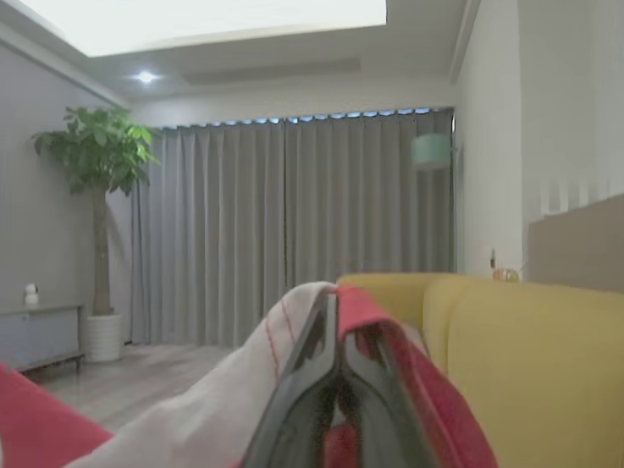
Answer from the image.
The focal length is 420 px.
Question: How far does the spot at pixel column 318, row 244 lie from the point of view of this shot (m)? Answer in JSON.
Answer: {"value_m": 3.83}

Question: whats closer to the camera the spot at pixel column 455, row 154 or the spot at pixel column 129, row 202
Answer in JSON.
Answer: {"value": "spot at pixel column 455, row 154"}

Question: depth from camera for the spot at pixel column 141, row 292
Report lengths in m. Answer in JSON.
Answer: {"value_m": 4.13}

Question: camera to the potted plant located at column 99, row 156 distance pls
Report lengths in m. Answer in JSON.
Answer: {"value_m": 3.32}

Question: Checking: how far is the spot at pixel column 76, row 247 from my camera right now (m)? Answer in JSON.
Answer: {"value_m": 3.48}

